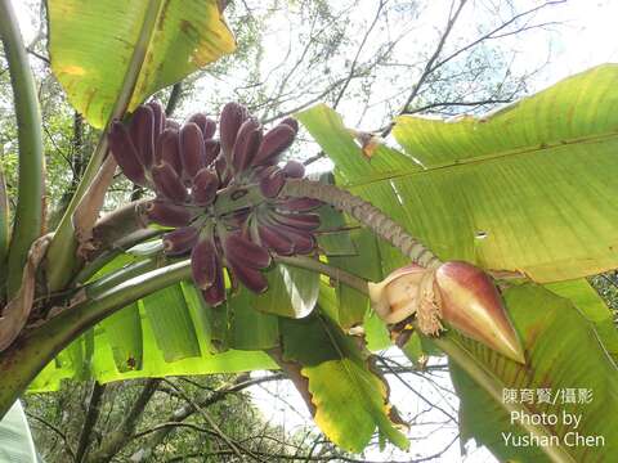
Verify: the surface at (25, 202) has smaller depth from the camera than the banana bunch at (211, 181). no
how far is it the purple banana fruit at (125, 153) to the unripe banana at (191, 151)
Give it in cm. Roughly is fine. 13 cm
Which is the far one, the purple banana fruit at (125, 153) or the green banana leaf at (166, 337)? the green banana leaf
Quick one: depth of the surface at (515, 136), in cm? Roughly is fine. 135 cm
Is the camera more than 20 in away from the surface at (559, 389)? yes
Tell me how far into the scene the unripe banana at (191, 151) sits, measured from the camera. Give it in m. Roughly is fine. 1.30 m
